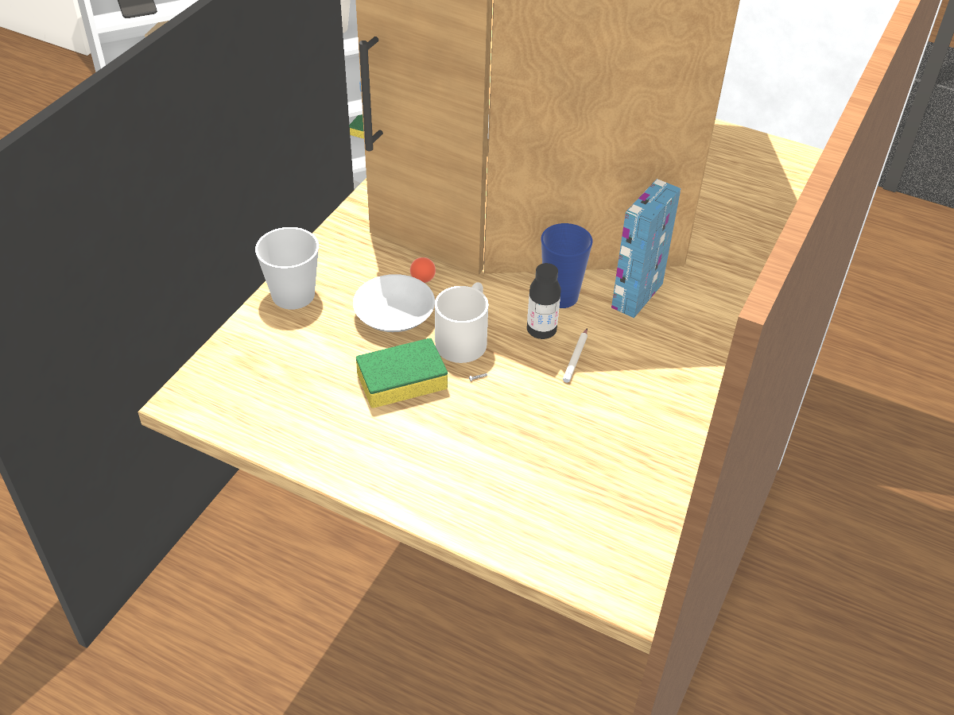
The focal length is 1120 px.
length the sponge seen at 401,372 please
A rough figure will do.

Approx. 0.1 metres

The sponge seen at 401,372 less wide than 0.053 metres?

Nope

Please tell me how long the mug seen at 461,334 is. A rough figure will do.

Approx. 0.1 metres

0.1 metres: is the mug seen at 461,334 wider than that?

Nope

